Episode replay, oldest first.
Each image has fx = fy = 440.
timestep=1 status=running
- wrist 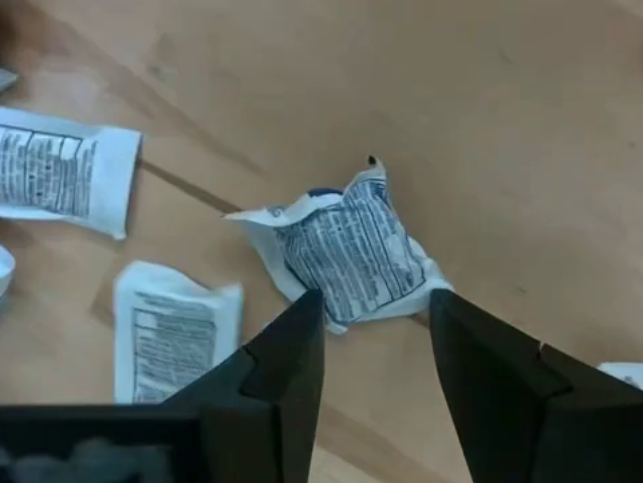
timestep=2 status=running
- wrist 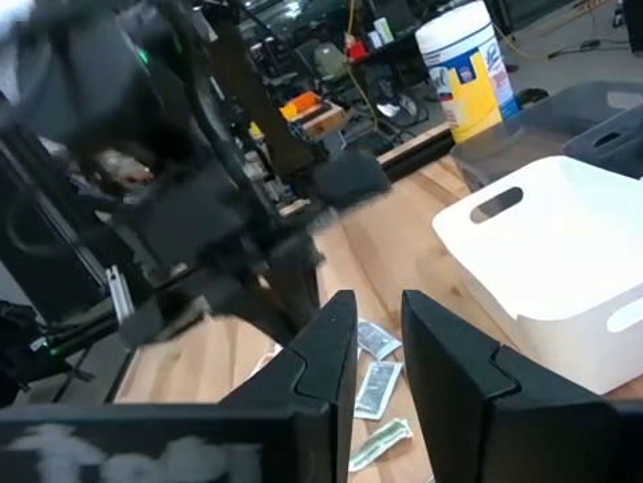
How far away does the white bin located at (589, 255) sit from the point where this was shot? 14.8 inches
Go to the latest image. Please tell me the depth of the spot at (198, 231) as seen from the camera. 8.7 inches
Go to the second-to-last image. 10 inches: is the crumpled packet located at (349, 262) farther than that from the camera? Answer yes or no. No
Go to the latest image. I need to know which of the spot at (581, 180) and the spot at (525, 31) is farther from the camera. The spot at (525, 31)
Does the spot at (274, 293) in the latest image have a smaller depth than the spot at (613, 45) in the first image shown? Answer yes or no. No
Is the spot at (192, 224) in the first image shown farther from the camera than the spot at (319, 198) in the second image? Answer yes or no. No
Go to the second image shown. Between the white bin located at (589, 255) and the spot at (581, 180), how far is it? 2.7 inches
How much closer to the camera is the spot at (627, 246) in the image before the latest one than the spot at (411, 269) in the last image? 15.9 inches
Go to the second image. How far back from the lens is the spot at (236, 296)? 10.2 inches
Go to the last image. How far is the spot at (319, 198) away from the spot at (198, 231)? 2.7 inches
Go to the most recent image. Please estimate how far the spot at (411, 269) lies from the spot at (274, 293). 11.2 inches
